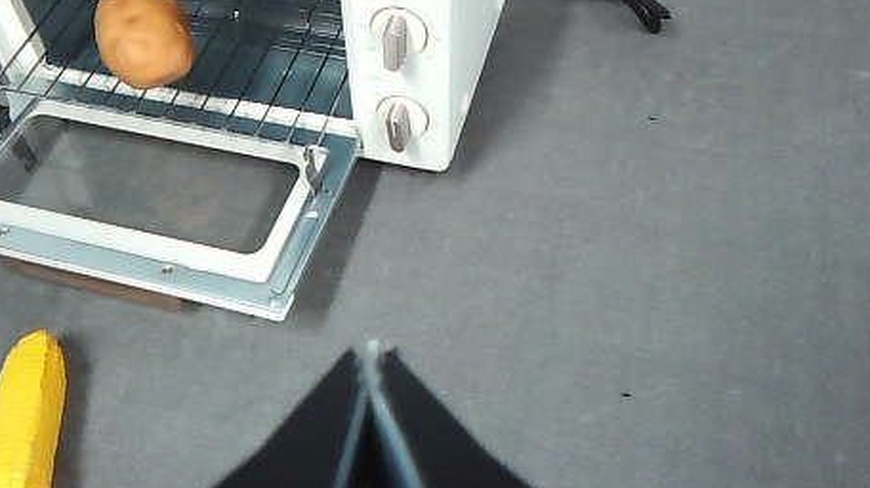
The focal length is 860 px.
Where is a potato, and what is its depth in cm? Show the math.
Position in the image: (142, 33)
Opposite edges: (98, 45), (186, 23)
Span in the image = sqrt((186 - 98)^2 + (45 - 23)^2) = 91 px
Actual span: about 6.0 cm
Distance from the camera = focal length * actual span / span in the image = 860 * 6.0 / 91 = 56.7 cm
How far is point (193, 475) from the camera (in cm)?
51.9
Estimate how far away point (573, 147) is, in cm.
67.2
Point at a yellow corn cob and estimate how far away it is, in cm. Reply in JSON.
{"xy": [14, 454], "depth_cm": 48.9}
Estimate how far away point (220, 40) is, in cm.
69.9
